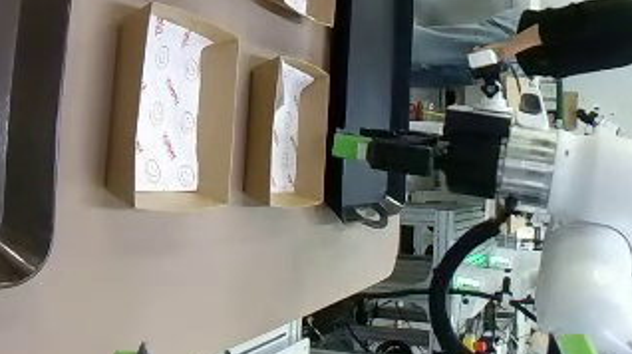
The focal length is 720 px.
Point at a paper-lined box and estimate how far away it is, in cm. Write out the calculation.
Location: (175, 82)
Endpoints: (165, 209), (183, 13)
Apparent size = √((183 - 165)² + (209 - 13)²) = 197 px
Real size ≈ 15.5 cm
Distance = focal length × real size / apparent size = 720 × 15.5 / 197 = 56.6 cm
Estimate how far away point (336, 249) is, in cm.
90.6
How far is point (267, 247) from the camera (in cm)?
72.0
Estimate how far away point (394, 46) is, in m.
1.107
